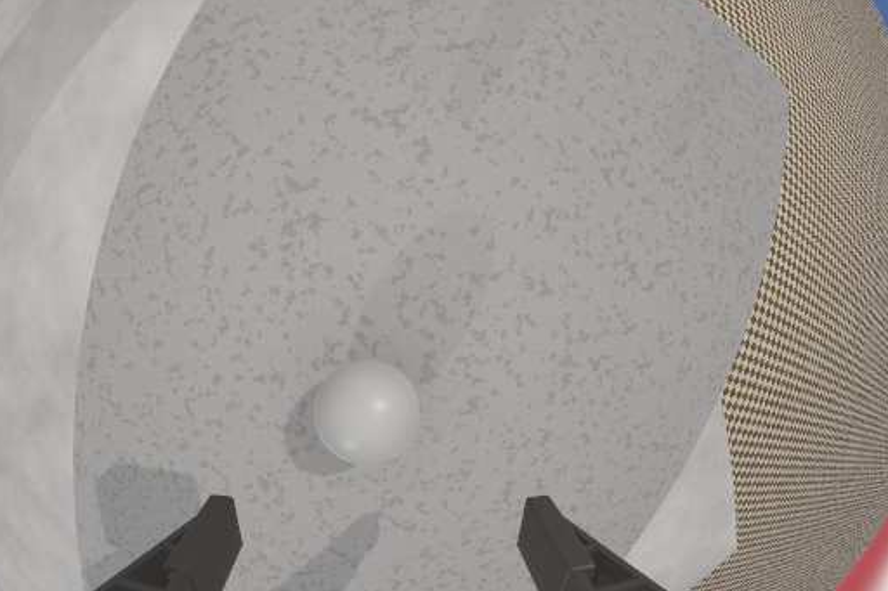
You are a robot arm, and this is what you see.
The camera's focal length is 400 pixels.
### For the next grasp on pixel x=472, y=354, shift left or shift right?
right

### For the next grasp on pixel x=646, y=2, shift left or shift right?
right

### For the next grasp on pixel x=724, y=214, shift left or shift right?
right

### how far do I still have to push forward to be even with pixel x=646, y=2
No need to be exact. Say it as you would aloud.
sixty-nine millimetres

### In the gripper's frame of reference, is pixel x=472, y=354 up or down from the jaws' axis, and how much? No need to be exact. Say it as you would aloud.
up: thirty-three millimetres

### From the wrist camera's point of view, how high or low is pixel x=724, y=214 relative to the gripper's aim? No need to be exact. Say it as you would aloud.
up: one hundred seven millimetres

